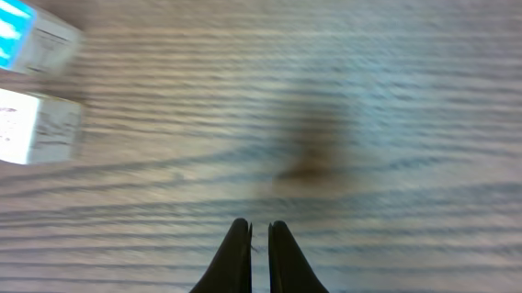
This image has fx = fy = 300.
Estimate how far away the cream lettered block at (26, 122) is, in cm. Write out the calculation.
Real size ≈ 3.1 cm
Opposite edges: (20, 163), (31, 94)
Apparent size = sqrt((31 - 20)^2 + (163 - 94)^2) = 70 px
Distance from the camera = focal length * real size / apparent size = 300 * 3.1 / 70 = 13.3 cm
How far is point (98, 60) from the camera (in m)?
0.159
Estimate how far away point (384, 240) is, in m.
0.132
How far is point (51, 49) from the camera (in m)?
0.147
